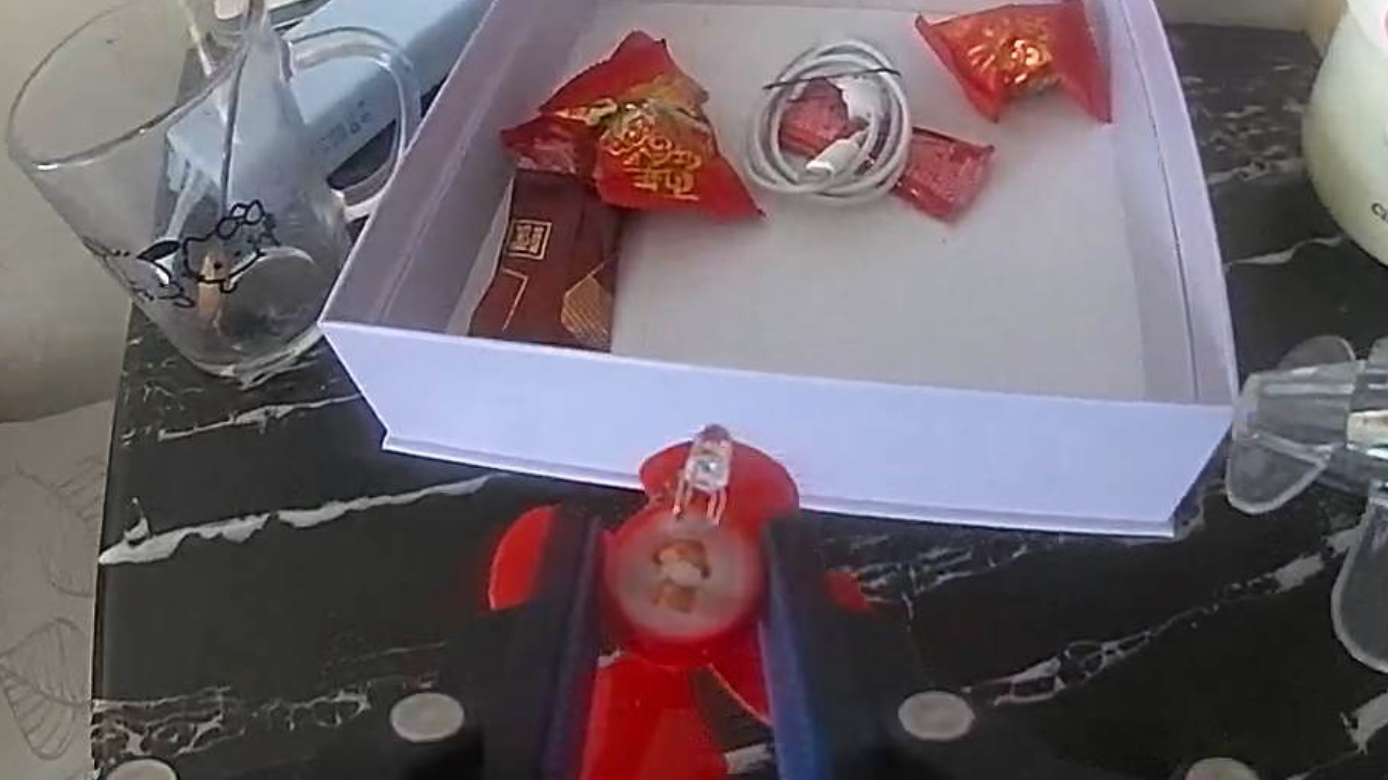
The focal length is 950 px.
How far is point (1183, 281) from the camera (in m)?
0.227
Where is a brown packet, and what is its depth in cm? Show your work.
Pixel: (551, 274)
Edge pixels: (498, 253), (616, 267)
Size in pixels = sqrt((616 - 498)^2 + (267 - 253)^2) = 119 px
Actual size ≈ 3.6 cm
Distance from the camera = focal length * actual size / size in pixels = 950 * 3.6 / 119 = 28.7 cm
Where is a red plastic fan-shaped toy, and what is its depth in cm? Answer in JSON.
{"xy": [666, 590], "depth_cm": 10.3}
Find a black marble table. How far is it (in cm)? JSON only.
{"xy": [342, 644], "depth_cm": 22.9}
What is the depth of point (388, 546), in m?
0.247
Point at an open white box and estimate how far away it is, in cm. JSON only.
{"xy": [1184, 274], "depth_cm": 22.6}
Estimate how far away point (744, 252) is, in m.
0.297
